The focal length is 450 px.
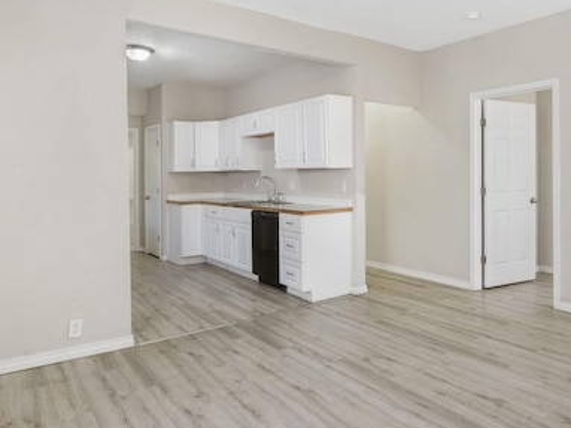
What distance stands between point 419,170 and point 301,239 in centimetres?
184

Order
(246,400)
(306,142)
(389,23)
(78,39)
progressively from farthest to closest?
(306,142)
(389,23)
(78,39)
(246,400)

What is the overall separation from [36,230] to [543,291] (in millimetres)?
4720

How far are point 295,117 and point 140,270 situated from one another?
3.03m

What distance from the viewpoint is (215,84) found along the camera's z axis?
282 inches

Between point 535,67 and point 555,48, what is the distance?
0.24 meters

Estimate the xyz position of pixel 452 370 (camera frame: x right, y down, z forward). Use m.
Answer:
(1.09, 1.01, 2.89)

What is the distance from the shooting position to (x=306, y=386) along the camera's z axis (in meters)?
2.79

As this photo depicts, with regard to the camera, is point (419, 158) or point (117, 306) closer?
point (117, 306)

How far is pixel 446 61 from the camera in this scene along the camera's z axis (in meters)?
4.92

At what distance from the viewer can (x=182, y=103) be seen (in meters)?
7.12

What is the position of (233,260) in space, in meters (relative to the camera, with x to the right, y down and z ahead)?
(-0.64, 0.58, 5.98)

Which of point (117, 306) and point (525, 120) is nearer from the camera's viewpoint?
point (117, 306)

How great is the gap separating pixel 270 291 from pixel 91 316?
206cm

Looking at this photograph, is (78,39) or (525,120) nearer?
(78,39)

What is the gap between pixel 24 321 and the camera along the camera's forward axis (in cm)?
321

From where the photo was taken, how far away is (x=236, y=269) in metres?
6.03

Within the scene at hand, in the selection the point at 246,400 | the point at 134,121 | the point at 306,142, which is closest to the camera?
the point at 246,400

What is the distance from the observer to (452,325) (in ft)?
12.3

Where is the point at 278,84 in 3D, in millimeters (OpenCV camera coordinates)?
(-80, -1750, 5996)

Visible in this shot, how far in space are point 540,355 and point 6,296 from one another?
3587 millimetres

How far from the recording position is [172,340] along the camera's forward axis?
145 inches

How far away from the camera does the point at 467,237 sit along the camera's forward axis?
4.82 meters
